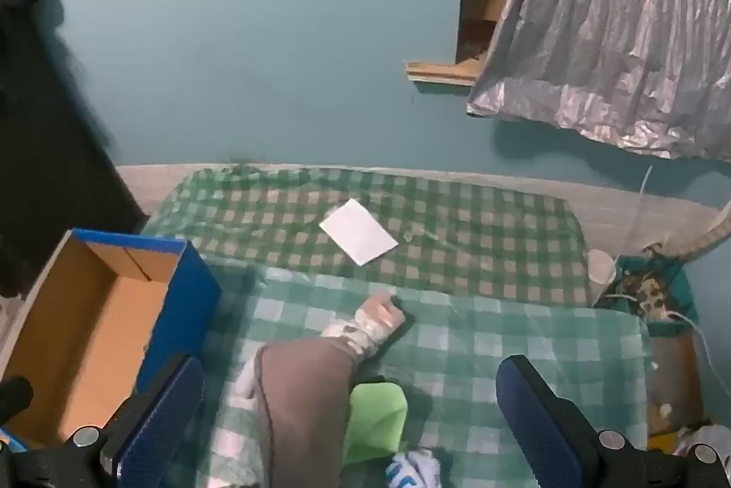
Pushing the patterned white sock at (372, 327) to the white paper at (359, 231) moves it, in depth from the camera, farther
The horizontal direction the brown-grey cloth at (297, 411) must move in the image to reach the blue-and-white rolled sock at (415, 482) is right.
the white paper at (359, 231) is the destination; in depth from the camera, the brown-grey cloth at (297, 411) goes farther
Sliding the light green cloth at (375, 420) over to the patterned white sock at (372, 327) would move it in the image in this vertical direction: up.
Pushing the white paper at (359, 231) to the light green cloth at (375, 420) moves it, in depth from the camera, closer
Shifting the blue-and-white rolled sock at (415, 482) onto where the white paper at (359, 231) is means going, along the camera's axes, 3.6 cm left, 26.8 cm up and 64.5 cm forward.
